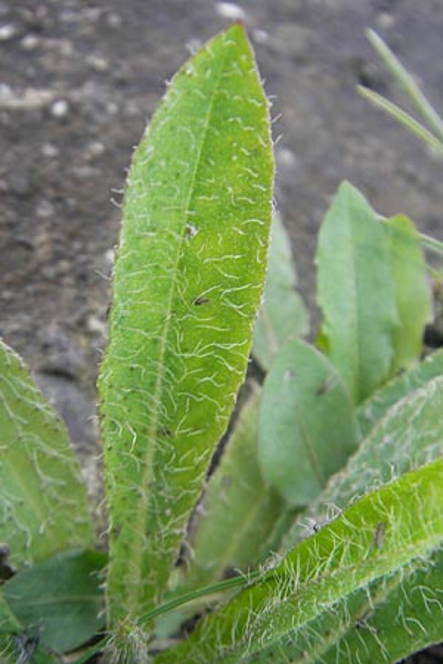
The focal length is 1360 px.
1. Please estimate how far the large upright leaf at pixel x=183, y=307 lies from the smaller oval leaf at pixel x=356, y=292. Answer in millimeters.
51
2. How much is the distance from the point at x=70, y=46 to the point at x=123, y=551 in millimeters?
120
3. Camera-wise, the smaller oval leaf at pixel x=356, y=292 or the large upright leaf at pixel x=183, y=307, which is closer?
large upright leaf
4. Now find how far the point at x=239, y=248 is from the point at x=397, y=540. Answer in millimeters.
40
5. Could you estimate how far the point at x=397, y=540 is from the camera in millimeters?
147
